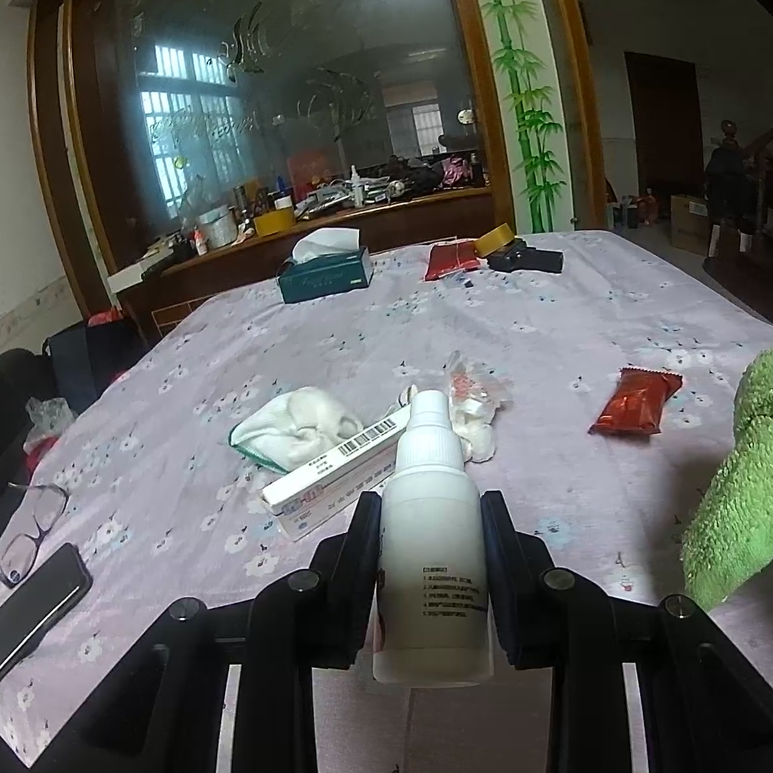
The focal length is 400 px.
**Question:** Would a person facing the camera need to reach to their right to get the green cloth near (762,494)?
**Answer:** no

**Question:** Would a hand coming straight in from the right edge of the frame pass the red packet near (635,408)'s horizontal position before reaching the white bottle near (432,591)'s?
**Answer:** yes

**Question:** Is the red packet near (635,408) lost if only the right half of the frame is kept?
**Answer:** no

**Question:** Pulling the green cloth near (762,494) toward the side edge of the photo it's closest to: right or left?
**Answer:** right

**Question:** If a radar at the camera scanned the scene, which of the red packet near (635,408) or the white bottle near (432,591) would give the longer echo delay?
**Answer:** the red packet

